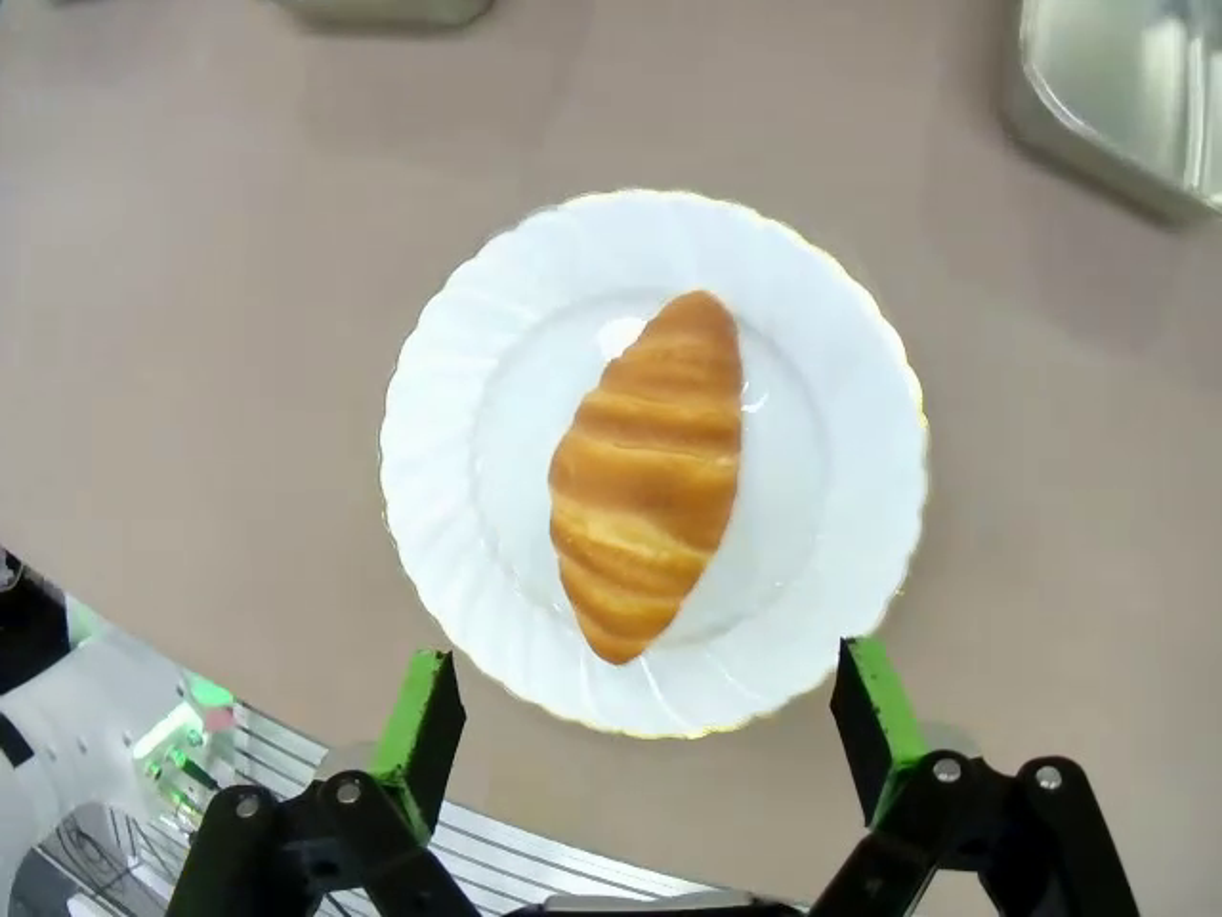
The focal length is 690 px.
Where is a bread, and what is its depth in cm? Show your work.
Location: (648, 469)
Edges: (576, 612), (732, 321)
Apparent size = √((732 − 576)² + (612 − 321)²) = 330 px
True size ≈ 12.4 cm
Distance = focal length × true size / apparent size = 690 × 12.4 / 330 = 25.9 cm
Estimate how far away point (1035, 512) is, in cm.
25.7
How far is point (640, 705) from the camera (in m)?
0.286
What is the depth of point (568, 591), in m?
0.265
